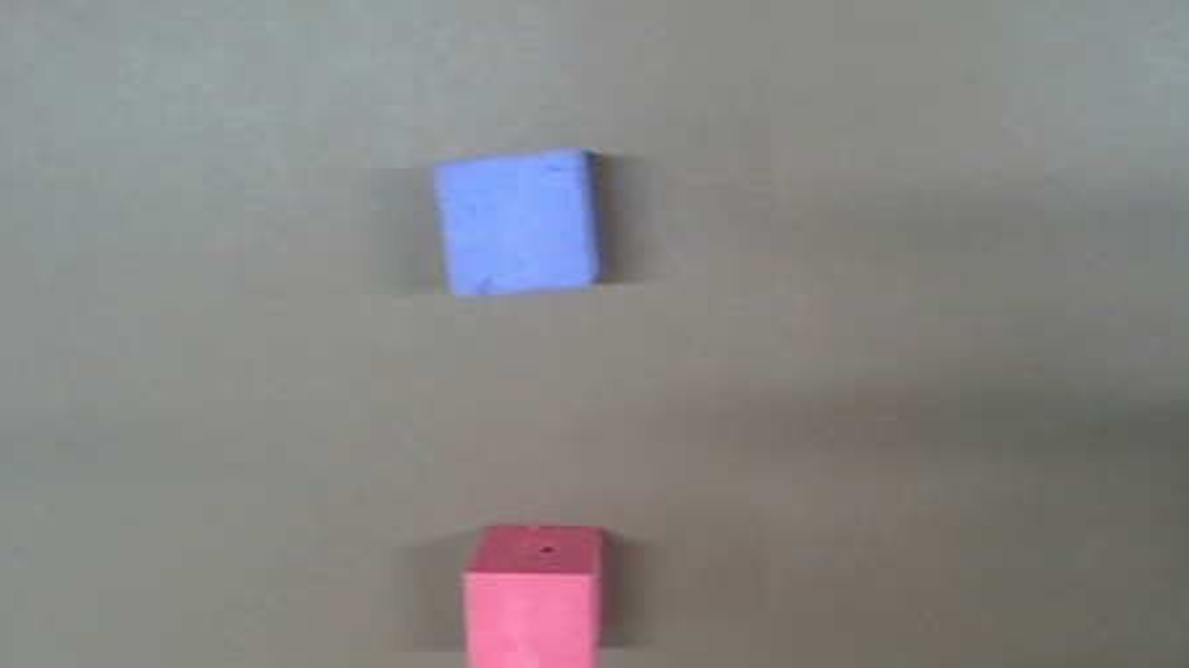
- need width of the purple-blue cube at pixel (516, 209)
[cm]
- 6.5 cm
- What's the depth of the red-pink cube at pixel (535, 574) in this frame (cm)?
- 48.3 cm
